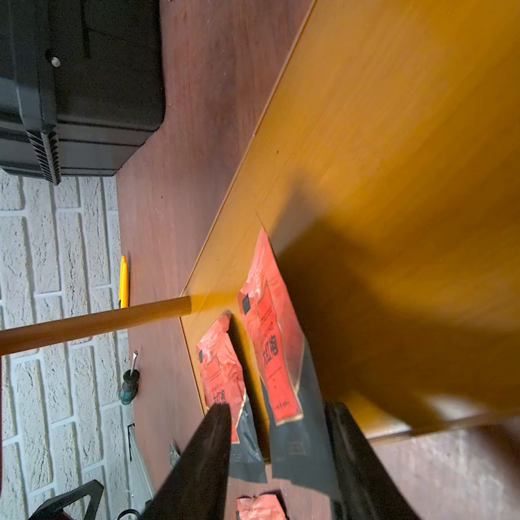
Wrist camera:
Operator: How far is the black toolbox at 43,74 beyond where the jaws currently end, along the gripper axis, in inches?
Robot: 7.7
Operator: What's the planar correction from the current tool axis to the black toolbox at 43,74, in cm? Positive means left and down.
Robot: (18.5, -10.4)
